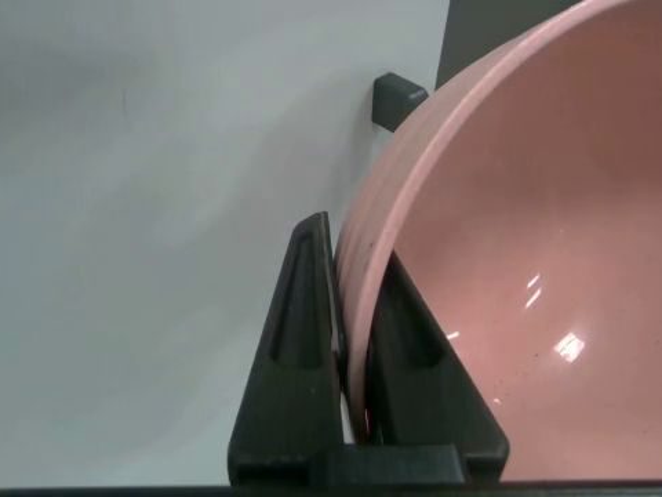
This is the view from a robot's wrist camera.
What's the spatial distance between the point at (562, 144) and the point at (487, 465) in centimeters? Round it. Digits only.
11

Of the point at (487, 465) and the point at (185, 227), which is a longer way from the camera?
point at (185, 227)

Is the point at (407, 436) out past 3 centimetres from the camera? Reply YES or NO.
YES.

Please report the distance between the lens and the point at (592, 355). (in centimeters) Round it. Digits only.
16

the camera and the point at (562, 144) less than 31 centimetres apart? Reply YES or NO.
YES.

Distance from camera to the point at (197, 156): does it exceed 20 centimetres? Reply YES or NO.
NO.

What's the depth to the point at (568, 453) in centimeters? Round it. Digits only.
15

